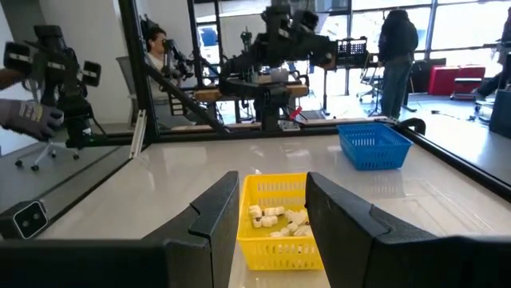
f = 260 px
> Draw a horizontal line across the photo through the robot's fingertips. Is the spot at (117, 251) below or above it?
Below.
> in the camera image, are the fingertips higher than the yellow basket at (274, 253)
Yes.
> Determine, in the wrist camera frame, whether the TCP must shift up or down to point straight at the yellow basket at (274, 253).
Down.
